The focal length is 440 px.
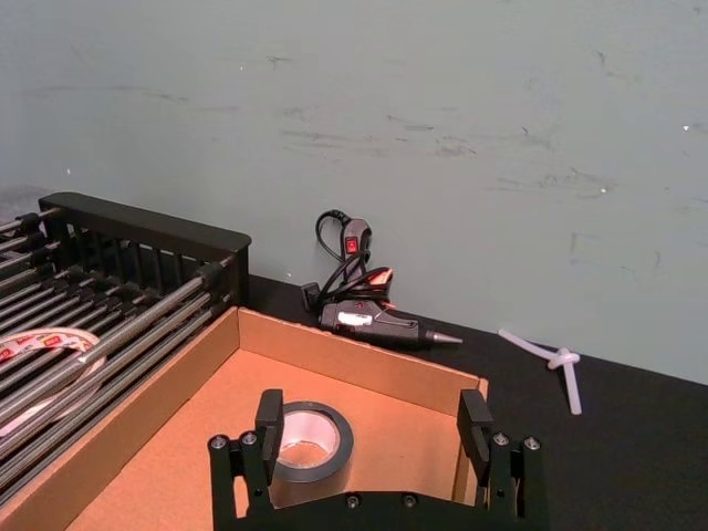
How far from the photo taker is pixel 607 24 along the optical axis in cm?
28.3

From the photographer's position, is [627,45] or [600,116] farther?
[600,116]

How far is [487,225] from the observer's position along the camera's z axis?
1.206 feet

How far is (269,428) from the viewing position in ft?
0.531

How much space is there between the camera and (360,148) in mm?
376

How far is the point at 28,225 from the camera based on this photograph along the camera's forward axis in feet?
1.231

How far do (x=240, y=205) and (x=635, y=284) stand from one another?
0.366 m

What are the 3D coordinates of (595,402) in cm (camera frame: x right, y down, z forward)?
(18.9, 10.3, 34.1)

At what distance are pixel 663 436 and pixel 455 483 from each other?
0.171 meters

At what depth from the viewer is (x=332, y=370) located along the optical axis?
0.338 metres

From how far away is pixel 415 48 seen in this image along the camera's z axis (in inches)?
12.90

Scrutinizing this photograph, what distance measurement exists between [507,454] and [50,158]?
1.933ft

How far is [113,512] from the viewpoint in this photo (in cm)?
23.4

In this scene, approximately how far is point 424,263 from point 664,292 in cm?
19.4

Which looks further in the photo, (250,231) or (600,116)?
(250,231)

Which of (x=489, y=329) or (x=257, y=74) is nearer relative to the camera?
(x=257, y=74)

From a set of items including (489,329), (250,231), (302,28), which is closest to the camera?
(302,28)

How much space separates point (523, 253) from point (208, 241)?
0.260m

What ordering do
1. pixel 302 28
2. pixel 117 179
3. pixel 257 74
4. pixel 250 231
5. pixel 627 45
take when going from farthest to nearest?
pixel 117 179 → pixel 250 231 → pixel 257 74 → pixel 302 28 → pixel 627 45

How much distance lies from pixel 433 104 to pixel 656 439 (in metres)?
0.299

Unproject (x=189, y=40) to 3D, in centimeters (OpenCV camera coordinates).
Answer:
(-15.0, -20.8, 38.8)

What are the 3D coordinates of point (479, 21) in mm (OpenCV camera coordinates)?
(87, -178, 306)

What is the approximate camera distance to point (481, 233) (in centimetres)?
37.3
